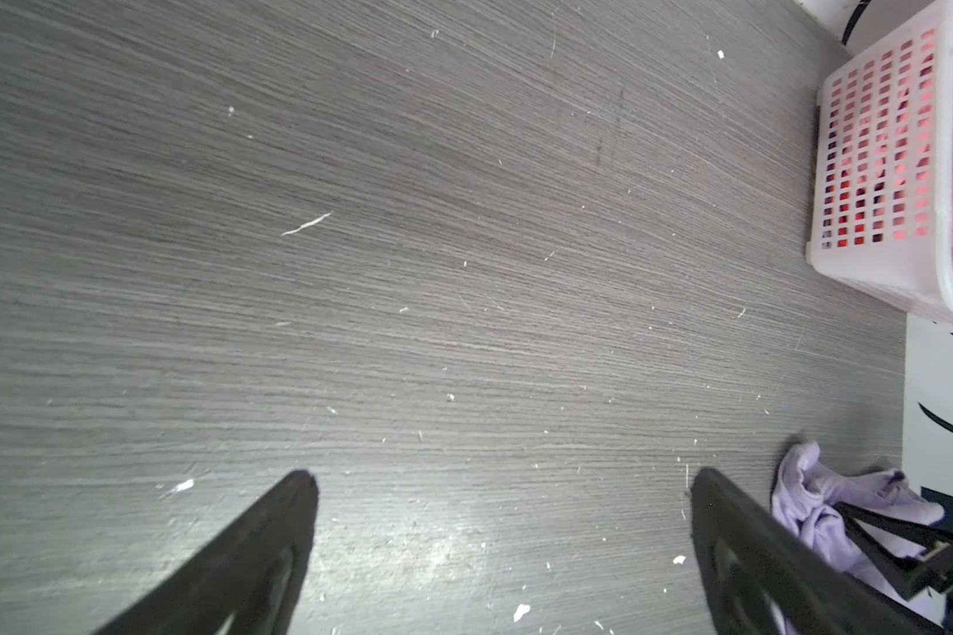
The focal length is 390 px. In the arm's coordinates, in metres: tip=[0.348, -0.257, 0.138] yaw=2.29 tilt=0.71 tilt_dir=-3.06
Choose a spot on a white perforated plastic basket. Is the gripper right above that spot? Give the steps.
White perforated plastic basket: at (881, 233)
Where the gripper would land: (386, 396)
Offset right in the image ≈ 0.381 m
Offset up in the image ≈ 0.100 m
Image right, in the arm's axes = (cos(yaw), sin(yaw)) = (cos(2.29), sin(2.29)) = (-0.659, 0.752)
Image up, in the arm's axes = (-sin(yaw), cos(yaw)) = (-0.752, -0.659)
Move = offset right * image right + offset up * image up = 0.381 * (-0.659, 0.752) + 0.100 * (-0.752, -0.659) = (-0.326, 0.221) m
Target = tip + move = (0.348, -0.257) + (-0.326, 0.221) = (0.022, -0.036) m
Distance to move = sqrt((-0.326)^2 + 0.221^2) = 0.394 m
Lined up (within 0.02 m)? 0.394 >= 0.02, so no
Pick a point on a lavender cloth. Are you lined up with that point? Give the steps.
Lavender cloth: at (807, 486)
Where the gripper would land: (386, 396)
Offset right in the image ≈ 0.369 m
Offset up in the image ≈ -0.107 m
Image right, in the arm's axes = (cos(yaw), sin(yaw)) = (cos(2.29), sin(2.29)) = (-0.659, 0.752)
Image up, in the arm's axes = (-sin(yaw), cos(yaw)) = (-0.752, -0.659)
Move = offset right * image right + offset up * image up = 0.369 * (-0.659, 0.752) + (-0.107) * (-0.752, -0.659) = (-0.163, 0.348) m
Target = tip + move = (0.348, -0.257) + (-0.163, 0.348) = (0.185, 0.091) m
Distance to move = sqrt((-0.163)^2 + 0.348^2) = 0.384 m
Lined up (within 0.02 m)? 0.384 >= 0.02, so no
